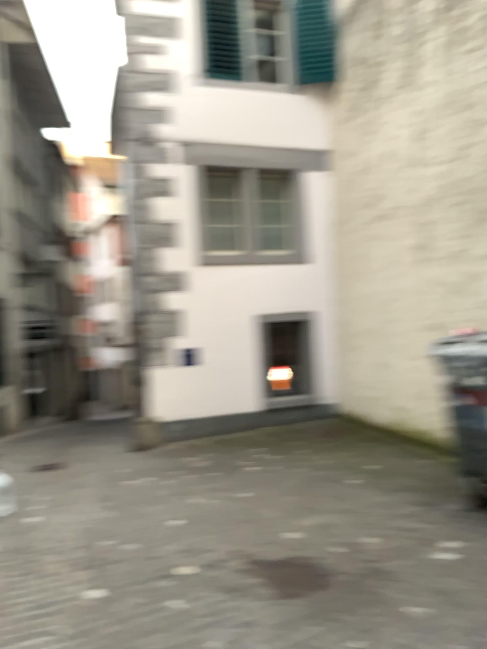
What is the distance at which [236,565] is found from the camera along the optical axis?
3541mm

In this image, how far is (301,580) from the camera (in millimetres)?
3232

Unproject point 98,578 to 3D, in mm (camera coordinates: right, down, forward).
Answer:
(-956, 1679, 3604)

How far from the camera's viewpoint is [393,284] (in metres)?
1.81

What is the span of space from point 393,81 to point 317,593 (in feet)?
8.59

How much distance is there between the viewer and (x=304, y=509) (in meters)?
4.45

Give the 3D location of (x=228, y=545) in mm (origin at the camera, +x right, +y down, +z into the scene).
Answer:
(-115, 1574, 3881)

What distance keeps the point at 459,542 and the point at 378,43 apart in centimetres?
295

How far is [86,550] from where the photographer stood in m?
4.11

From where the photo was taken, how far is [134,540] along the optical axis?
420 cm

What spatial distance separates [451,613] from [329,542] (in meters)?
1.12

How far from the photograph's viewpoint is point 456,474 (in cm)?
458

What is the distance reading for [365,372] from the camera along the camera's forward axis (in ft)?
7.13

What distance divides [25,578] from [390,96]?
12.3ft

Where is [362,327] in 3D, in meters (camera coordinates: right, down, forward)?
(0.48, 0.02, 2.21)

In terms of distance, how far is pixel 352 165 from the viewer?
2.59 m

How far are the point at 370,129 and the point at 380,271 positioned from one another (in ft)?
2.12
